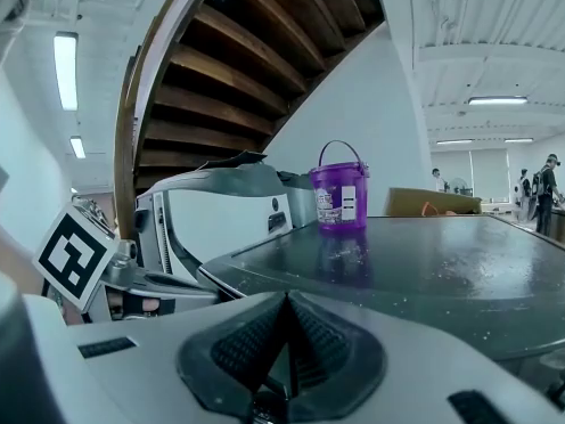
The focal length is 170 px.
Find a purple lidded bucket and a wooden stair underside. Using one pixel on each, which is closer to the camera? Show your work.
Purple lidded bucket: at (338, 186), depth ~ 41.5 cm
Wooden stair underside: at (267, 55), depth ~ 101.1 cm
Depths: 41.5 < 101.1
Closer to the camera: purple lidded bucket
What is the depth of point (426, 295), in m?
0.14
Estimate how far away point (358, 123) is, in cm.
136.2
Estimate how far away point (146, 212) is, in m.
0.59
